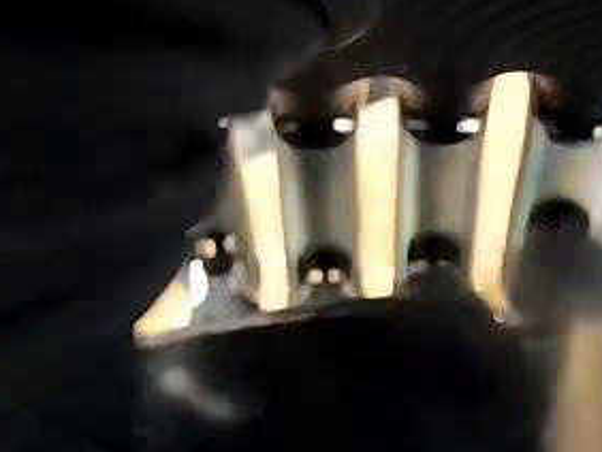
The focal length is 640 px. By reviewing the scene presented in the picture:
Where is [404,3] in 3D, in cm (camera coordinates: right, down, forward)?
(1.2, -2.4, 7.5)

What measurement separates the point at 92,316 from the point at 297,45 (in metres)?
0.035

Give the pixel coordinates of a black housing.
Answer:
[331,429]

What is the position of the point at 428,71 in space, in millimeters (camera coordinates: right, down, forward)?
(17, -20, 90)

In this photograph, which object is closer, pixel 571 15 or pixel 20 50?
pixel 20 50

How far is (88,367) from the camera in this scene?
0.249ft

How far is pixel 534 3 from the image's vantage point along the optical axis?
0.244 ft

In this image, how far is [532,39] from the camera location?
0.080 metres

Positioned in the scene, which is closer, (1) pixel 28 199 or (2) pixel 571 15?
(1) pixel 28 199

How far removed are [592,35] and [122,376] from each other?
0.234ft

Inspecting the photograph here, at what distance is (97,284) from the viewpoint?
0.066 metres

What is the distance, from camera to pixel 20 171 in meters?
0.051

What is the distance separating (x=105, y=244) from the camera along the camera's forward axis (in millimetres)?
61

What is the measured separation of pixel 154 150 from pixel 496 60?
0.047 meters

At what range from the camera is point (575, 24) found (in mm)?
79

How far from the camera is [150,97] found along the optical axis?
0.053 m

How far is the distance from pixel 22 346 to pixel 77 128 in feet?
0.099
